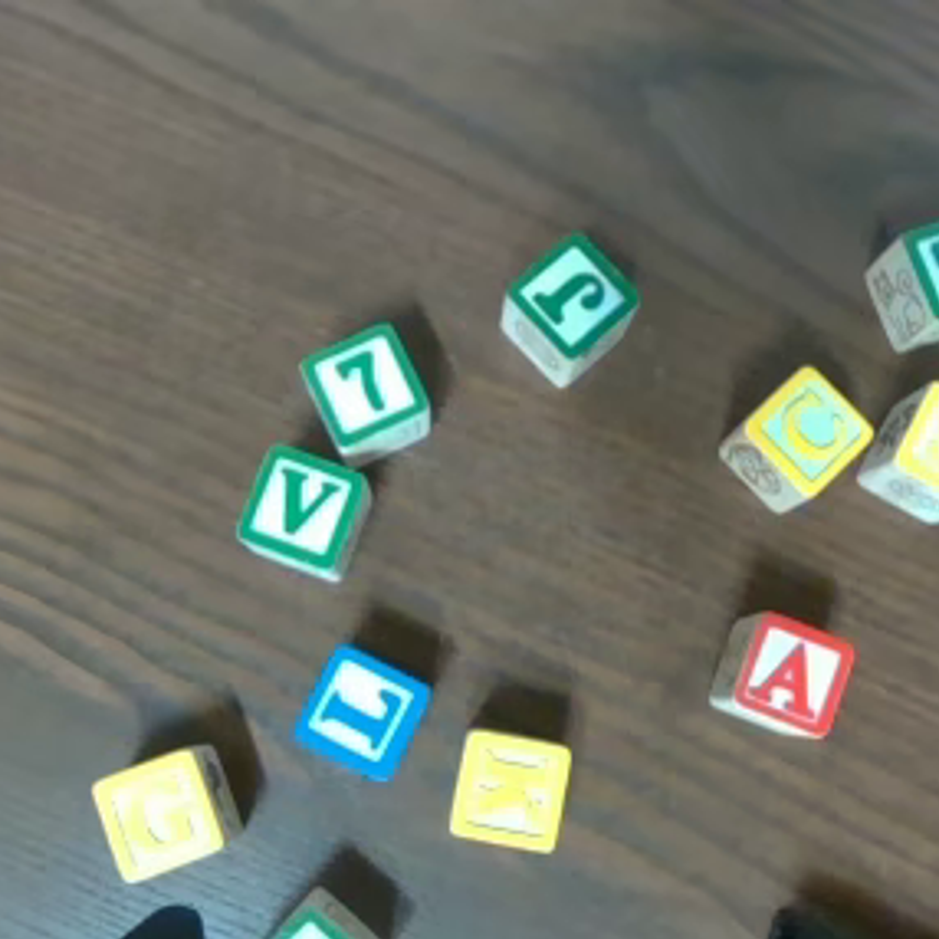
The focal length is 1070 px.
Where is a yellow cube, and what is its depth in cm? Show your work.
Pixel: (507, 799)
Endpoints: (457, 780), (564, 801)
Apparent size = sqrt((564 - 457)^2 + (801 - 780)^2) = 109 px
Real size ≈ 3.1 cm
Depth = focal length * real size / apparent size = 1070 * 3.1 / 109 = 30.4 cm
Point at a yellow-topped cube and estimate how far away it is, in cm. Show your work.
Pixel: (162, 802)
Endpoints: (106, 835), (229, 789)
Apparent size = sqrt((229 - 106)^2 + (835 - 789)^2) = 131 px
Real size ≈ 3.6 cm
Depth = focal length * real size / apparent size = 1070 * 3.6 / 131 = 29.4 cm
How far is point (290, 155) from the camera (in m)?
0.35
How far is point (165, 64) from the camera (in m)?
0.35
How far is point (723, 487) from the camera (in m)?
0.34
